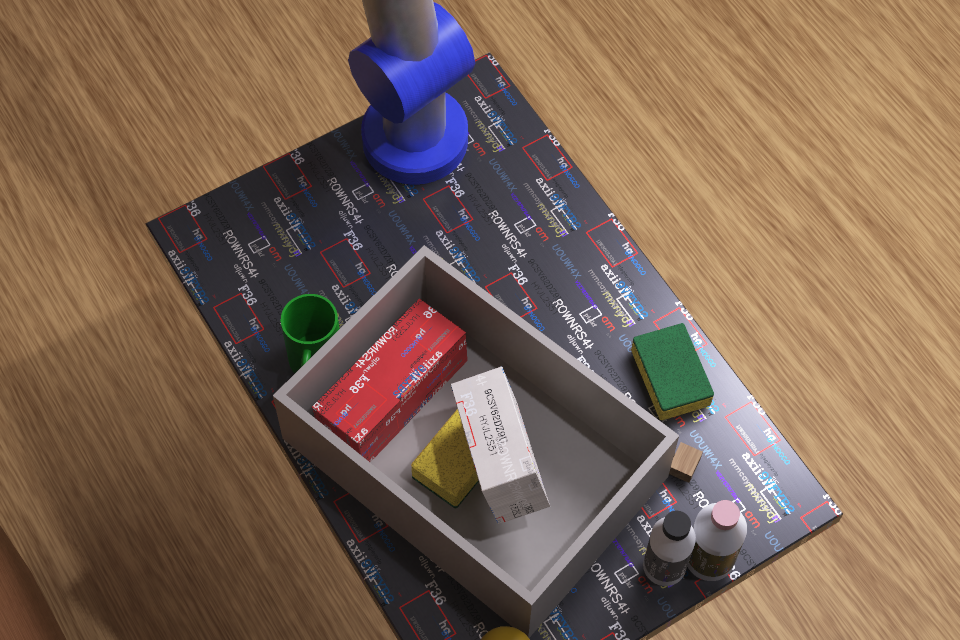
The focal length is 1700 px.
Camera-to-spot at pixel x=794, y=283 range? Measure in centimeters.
308 cm
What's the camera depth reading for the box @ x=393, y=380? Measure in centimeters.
199 cm
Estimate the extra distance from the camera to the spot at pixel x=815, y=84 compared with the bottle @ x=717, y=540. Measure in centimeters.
142 cm
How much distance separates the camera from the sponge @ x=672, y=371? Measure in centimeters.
204 cm
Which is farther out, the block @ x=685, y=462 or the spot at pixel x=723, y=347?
the spot at pixel x=723, y=347
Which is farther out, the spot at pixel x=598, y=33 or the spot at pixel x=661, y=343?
the spot at pixel x=598, y=33
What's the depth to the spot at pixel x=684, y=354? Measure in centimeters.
205 cm
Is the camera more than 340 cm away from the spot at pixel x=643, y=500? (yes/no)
no
